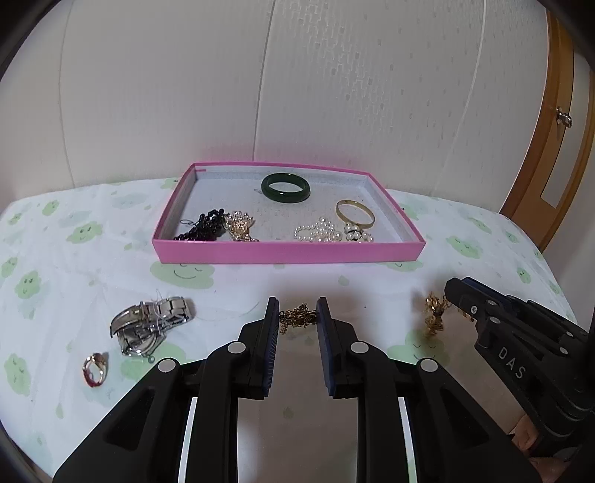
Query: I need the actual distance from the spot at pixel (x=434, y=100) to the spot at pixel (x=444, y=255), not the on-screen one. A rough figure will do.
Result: ~28 centimeters
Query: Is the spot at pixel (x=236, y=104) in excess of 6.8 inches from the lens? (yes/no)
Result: yes
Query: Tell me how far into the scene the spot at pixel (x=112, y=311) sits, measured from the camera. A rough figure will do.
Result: Somewhere near 15 centimeters.
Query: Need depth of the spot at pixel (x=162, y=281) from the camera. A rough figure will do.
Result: Estimated at 19 centimeters.
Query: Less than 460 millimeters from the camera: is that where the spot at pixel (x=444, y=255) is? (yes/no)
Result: yes
